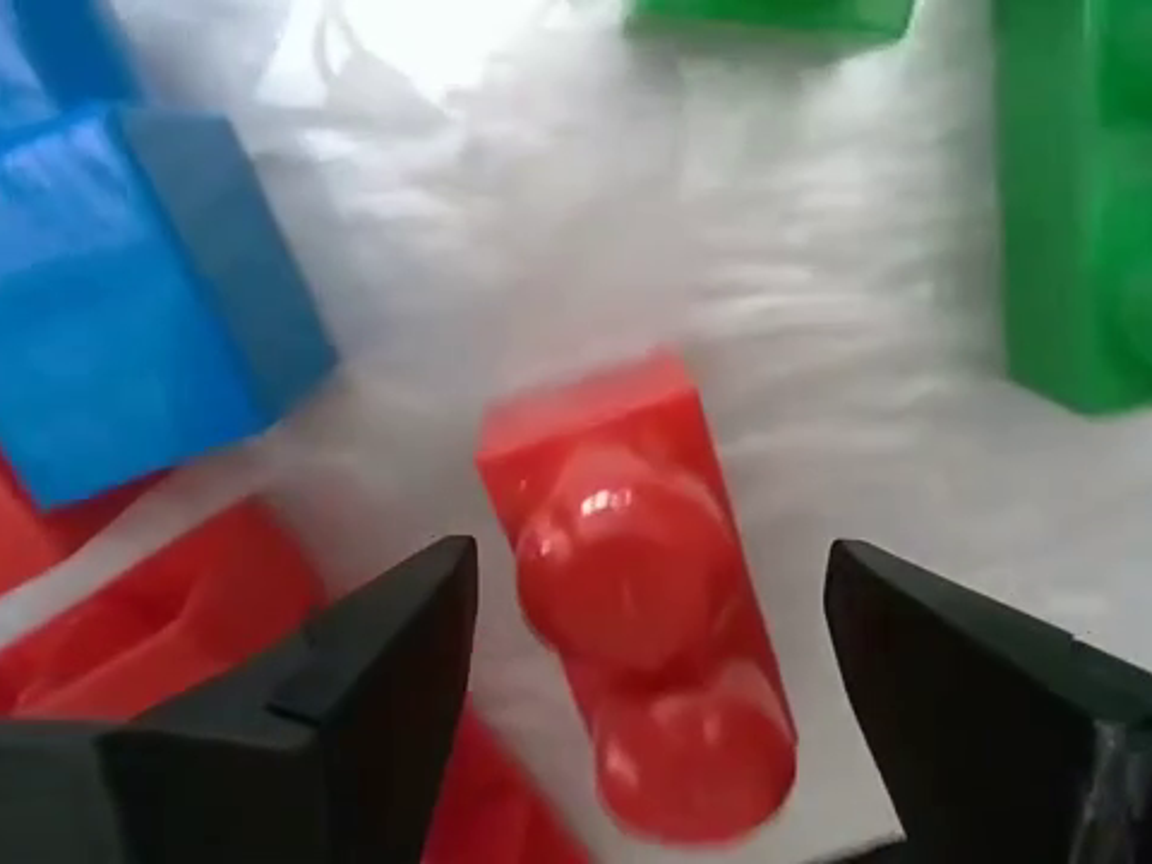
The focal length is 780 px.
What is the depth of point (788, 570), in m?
0.133
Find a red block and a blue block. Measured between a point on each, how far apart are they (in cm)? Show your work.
Red block: at (601, 466), depth ≈ 9.7 cm
Blue block: at (82, 253), depth ≈ 8.2 cm
Gap in the image plane ≈ 6.1 cm
Depth gap = 9.7 − 8.2 = 1.5 cm
Distance = √(gap in the image plane² + depth gap²) = √(6.1² + 1.5²) = 6.3 cm
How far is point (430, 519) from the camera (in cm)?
12.9
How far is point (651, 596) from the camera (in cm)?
9.2
